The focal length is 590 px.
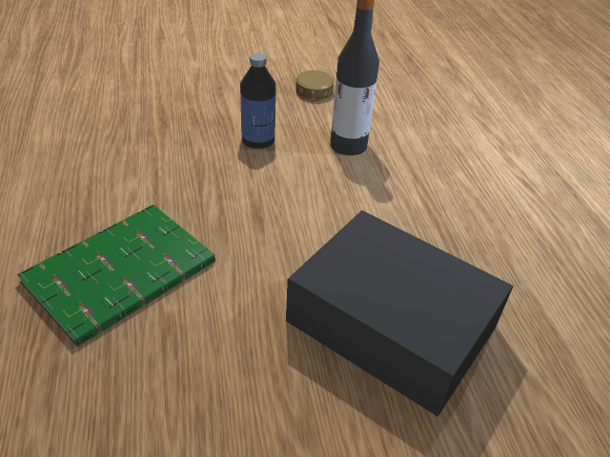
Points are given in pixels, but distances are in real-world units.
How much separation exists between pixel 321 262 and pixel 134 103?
68.1cm

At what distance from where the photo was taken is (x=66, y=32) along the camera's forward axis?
1521 mm

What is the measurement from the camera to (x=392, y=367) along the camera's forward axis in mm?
765

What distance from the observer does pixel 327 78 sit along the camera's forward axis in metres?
1.339

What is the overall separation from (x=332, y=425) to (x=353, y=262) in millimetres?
220

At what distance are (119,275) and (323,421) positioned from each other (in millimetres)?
376

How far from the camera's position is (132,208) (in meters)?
1.031

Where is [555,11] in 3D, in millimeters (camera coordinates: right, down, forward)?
(753, -652, 1789)

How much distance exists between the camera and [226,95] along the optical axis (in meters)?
1.329

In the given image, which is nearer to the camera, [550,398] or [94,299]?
[550,398]

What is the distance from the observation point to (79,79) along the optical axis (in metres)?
1.350

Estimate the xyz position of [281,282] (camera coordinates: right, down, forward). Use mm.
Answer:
(-36, 83, 921)

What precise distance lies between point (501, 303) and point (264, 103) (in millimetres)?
577

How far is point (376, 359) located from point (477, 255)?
1.023 ft

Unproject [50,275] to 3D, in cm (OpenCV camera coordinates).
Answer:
(-37.8, 7.0, 88.6)

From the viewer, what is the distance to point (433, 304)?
30.80 inches

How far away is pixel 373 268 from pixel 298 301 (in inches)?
4.42

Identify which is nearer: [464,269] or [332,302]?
[332,302]

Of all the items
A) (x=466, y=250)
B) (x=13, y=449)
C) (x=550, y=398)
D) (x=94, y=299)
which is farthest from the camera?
(x=466, y=250)

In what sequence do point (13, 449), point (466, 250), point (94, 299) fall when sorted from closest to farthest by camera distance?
point (13, 449), point (94, 299), point (466, 250)

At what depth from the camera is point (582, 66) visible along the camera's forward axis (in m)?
1.528

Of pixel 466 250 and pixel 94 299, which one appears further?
pixel 466 250

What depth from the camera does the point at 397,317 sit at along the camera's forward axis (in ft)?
2.502
